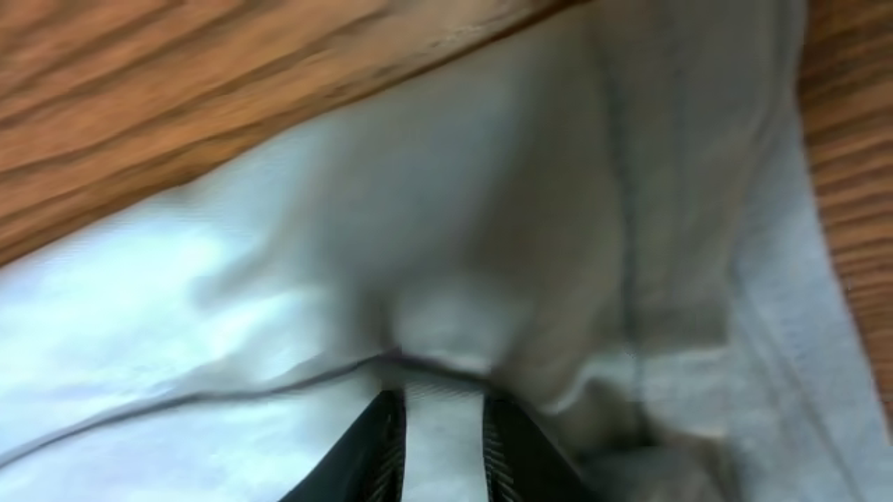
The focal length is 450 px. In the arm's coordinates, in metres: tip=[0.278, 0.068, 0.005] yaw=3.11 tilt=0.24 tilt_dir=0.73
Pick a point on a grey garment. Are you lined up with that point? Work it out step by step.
Grey garment: pixel (535, 218)
Going straight down, the gripper lands at: (448, 386)
Offset right in the image ≈ 0.015 m
Offset up in the image ≈ 0.039 m
Image right, in the arm's axes = (cos(yaw), sin(yaw)) = (cos(3.11), sin(3.11)) = (-1.000, 0.032)
Image up, in the arm's axes = (-sin(yaw), cos(yaw)) = (-0.032, -1.000)
Move = offset right · image right + offset up · image up = 0.015 · (-1.000, 0.032) + 0.039 · (-0.032, -1.000) = (-0.016, -0.039) m
Target = tip + move = (0.278, 0.068) + (-0.016, -0.039) = (0.262, 0.029) m
Length of the move = √((-0.016)² + (-0.039)²) = 0.042 m
Lined up (within 0.02 m)? 0.042 ≥ 0.02, so no
